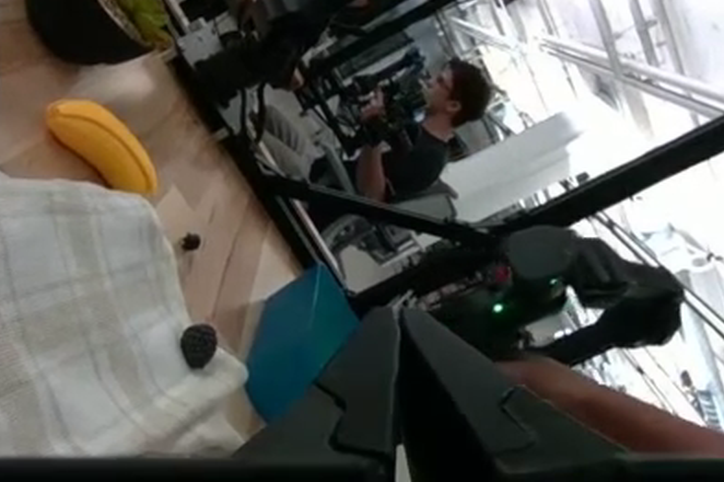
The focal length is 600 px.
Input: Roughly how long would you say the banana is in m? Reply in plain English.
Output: In real life, the banana is about 0.09 meters long.
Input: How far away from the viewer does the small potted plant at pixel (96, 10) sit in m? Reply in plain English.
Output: The small potted plant at pixel (96, 10) is at a depth of 0.43 meters.
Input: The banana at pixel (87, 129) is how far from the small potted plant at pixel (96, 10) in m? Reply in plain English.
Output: The real-world distance between the small potted plant at pixel (96, 10) and the banana at pixel (87, 129) is approximately 0.10 meters.
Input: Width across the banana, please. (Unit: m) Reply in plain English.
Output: The estimated width of the banana is 0.03 meters.
